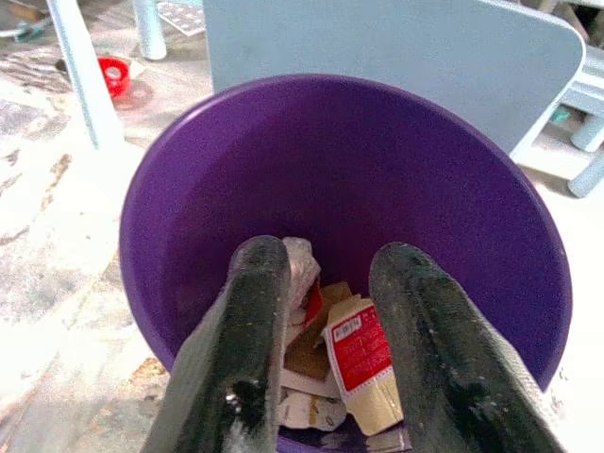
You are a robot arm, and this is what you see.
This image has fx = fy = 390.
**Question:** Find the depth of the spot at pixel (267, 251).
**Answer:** approximately 8.9 centimetres

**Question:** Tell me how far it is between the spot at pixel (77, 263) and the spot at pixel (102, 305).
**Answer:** approximately 12.5 centimetres

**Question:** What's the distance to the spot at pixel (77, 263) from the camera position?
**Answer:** approximately 86.4 centimetres

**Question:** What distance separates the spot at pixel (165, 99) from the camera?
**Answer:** approximately 118.4 centimetres

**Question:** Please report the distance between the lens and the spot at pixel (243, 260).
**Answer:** approximately 8.5 centimetres

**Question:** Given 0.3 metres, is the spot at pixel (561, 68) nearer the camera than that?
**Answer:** nope

